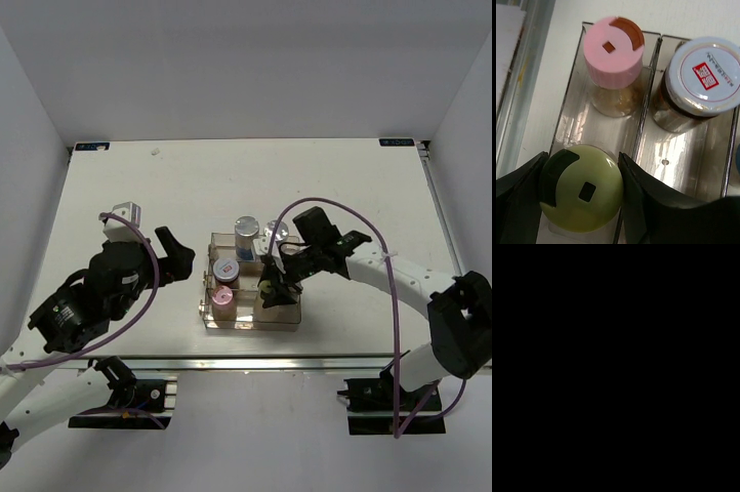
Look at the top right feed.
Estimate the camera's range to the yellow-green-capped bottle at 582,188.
Approximately 11.1 cm.
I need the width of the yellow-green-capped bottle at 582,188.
About 4.5 cm, judging by the image.
